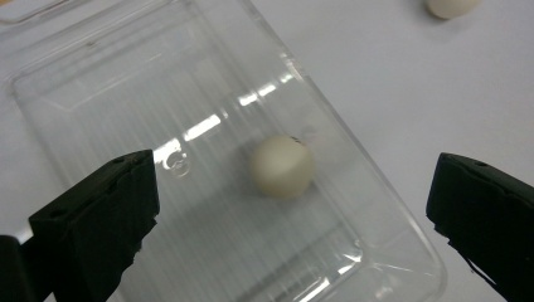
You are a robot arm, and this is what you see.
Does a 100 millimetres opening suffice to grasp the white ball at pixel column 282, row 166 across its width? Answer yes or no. yes
